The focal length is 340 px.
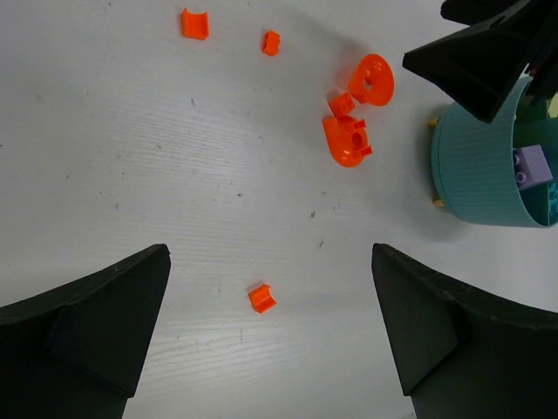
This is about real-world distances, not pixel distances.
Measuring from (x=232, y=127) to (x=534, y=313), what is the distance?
22.2 centimetres

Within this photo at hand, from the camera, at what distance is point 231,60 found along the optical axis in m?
0.254

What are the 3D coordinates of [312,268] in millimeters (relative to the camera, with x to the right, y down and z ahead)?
(27, 47, 295)

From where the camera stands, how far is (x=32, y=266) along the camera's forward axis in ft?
0.625

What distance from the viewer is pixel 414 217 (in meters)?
0.367

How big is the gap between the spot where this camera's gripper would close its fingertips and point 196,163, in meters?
0.118

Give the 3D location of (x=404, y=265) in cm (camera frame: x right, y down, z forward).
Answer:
(4.1, 1.7, 11.3)

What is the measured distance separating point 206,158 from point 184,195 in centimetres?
3.1

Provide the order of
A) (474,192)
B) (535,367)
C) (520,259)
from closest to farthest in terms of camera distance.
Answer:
(535,367) → (474,192) → (520,259)

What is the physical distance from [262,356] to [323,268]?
0.089m

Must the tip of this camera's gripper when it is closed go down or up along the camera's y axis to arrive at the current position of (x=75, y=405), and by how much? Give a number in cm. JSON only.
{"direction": "down", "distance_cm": 3.1}

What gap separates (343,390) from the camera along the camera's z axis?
12.38 inches

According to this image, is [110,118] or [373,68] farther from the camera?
[373,68]

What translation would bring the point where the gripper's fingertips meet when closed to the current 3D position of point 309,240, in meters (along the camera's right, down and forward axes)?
(0.029, 0.006, 0.144)

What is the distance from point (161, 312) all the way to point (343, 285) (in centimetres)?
16.1

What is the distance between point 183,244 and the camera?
23.6cm

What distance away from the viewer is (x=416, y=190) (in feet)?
1.211

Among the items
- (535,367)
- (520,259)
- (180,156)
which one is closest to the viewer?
(535,367)

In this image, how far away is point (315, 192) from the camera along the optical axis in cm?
29.6

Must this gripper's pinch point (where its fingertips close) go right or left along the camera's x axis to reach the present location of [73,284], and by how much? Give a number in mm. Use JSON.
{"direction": "left", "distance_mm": 54}

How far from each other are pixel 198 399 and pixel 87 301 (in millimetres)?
188

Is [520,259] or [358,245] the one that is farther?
[520,259]

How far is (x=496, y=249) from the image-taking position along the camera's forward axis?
459 millimetres

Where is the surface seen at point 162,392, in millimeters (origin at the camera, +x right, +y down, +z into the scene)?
(-80, 120, 229)

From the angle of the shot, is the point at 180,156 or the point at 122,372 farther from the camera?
the point at 180,156

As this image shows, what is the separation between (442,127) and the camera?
1.153 ft

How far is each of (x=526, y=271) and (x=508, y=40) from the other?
41.7cm
